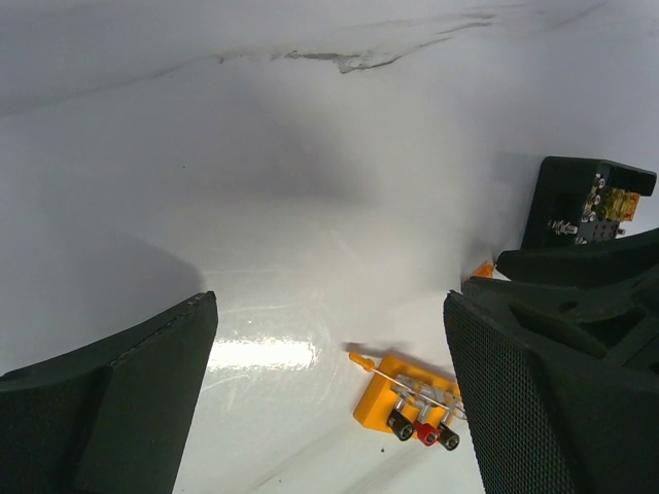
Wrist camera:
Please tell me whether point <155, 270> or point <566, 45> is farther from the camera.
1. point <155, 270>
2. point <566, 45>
2

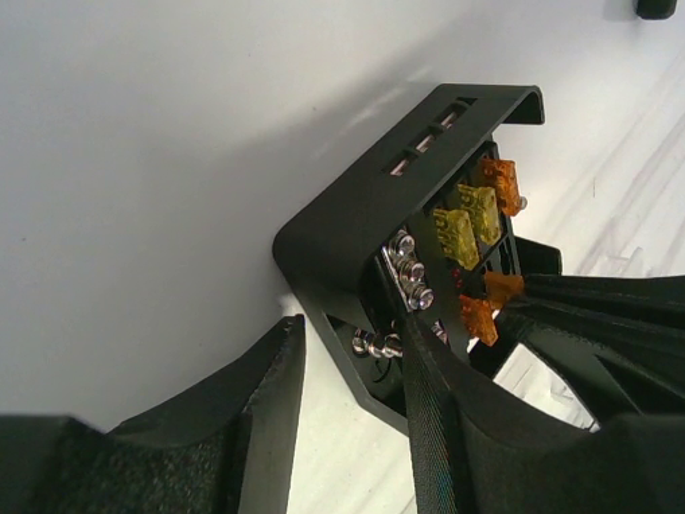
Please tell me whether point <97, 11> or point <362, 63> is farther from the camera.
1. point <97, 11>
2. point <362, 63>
2

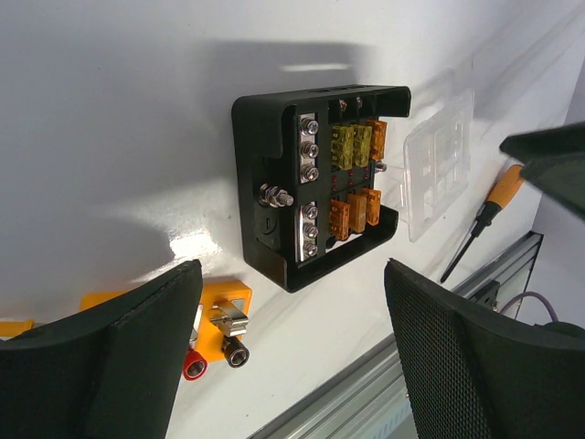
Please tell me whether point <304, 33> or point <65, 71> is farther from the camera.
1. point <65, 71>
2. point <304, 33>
2

